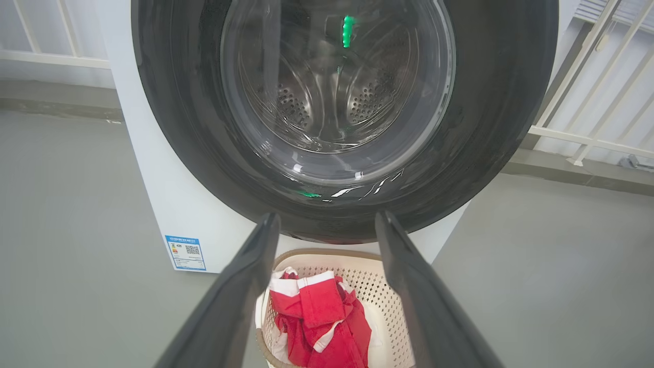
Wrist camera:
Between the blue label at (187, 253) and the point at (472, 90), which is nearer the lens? The point at (472, 90)
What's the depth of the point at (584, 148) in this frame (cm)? Roughly 132 centimetres
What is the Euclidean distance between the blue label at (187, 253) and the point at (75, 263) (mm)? Roughly 251 millimetres
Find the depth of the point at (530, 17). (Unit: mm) Roughly 278 millimetres
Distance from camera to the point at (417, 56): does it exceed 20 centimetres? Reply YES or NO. YES
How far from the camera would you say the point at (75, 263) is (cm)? Roughly 52 centimetres
